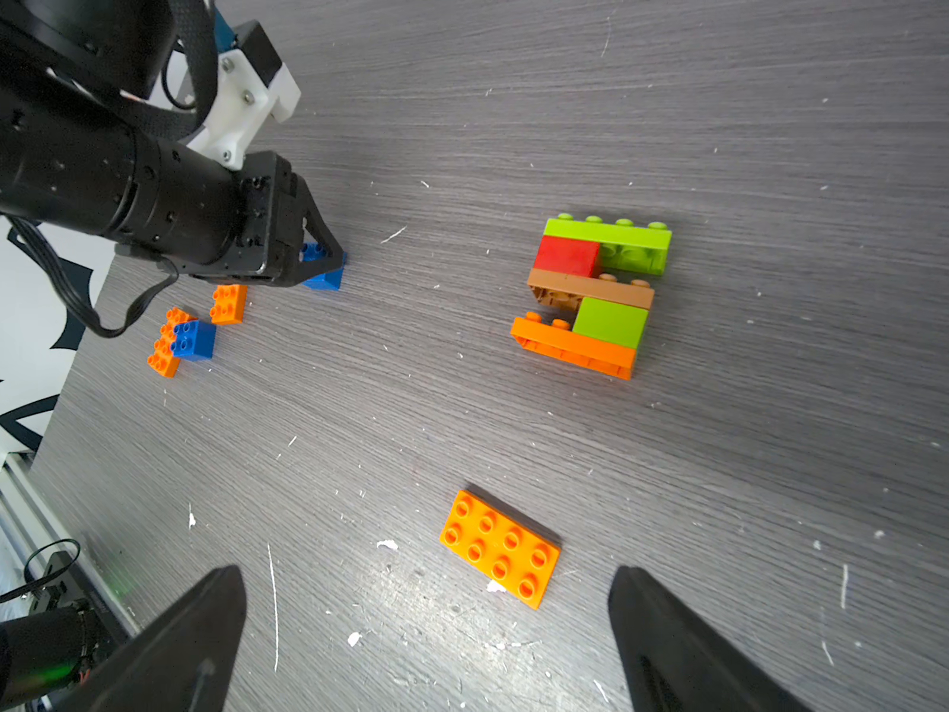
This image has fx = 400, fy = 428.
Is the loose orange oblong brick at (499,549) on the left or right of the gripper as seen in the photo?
right
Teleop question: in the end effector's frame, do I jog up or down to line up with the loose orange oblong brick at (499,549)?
down
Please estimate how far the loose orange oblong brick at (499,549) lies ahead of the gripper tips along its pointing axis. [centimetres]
9.5 cm
